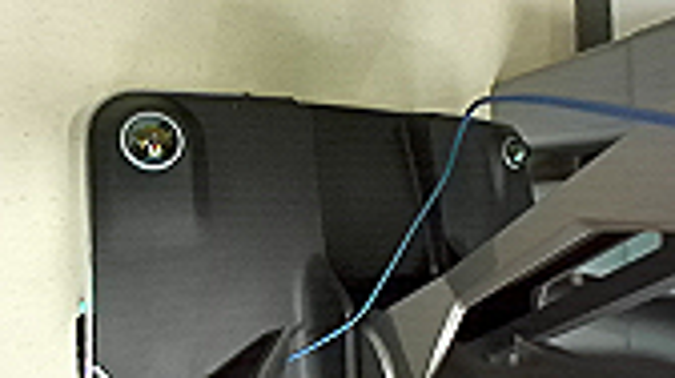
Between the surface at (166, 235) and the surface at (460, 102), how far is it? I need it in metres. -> It comes to 0.854 m.
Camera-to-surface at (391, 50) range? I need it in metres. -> I'd estimate 0.874 m.
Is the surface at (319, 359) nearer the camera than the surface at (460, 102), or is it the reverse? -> I'd say the surface at (319, 359).
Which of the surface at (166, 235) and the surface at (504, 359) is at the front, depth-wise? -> The surface at (504, 359) is closest.
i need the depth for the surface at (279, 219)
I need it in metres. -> Looks like 0.393 m.
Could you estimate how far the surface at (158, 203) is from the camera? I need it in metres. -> Roughly 0.345 m from the viewpoint.
